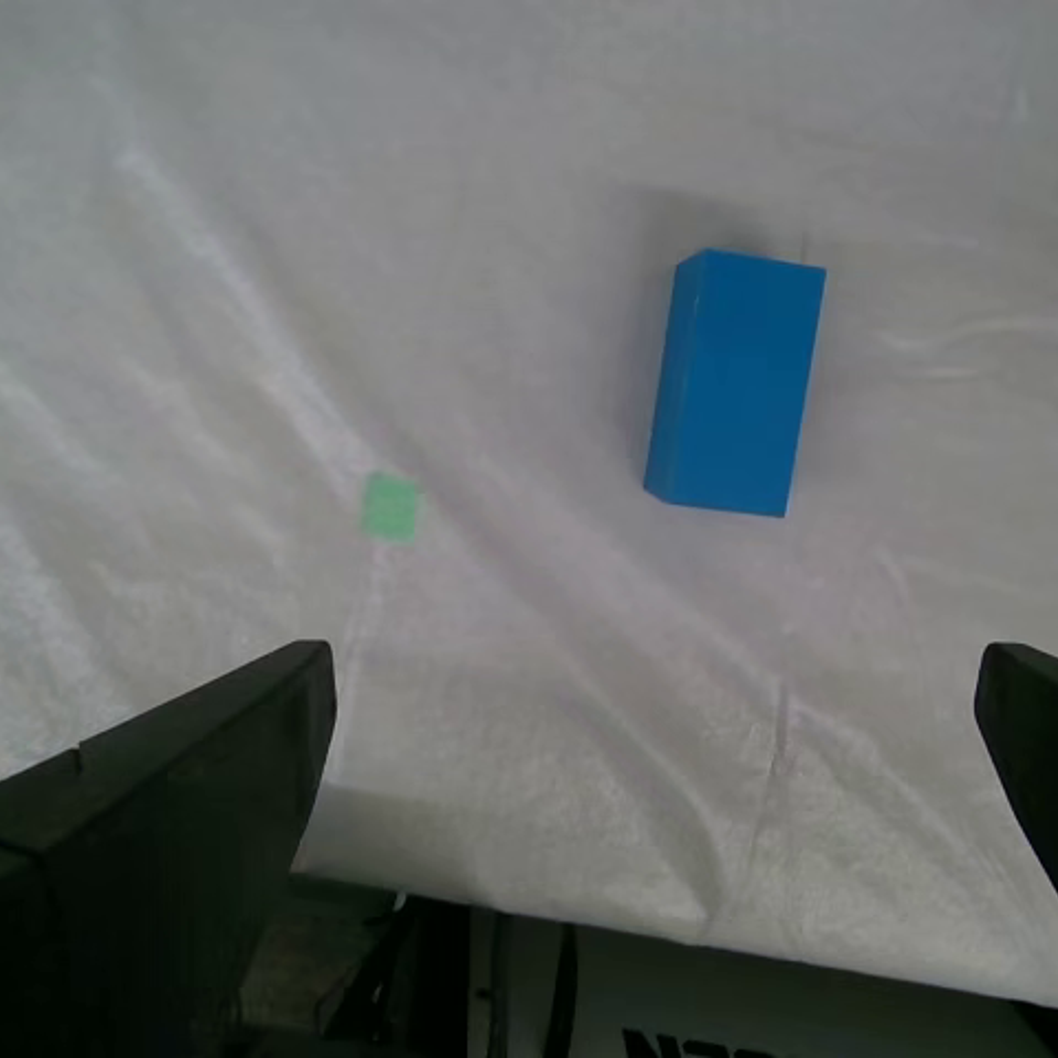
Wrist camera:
- Figure out the length of the blue block at x=743, y=318.
- About 0.078 metres.
- In this image, is the blue block at x=743, y=318 narrower than 0.021 metres? (Y/N)
- N
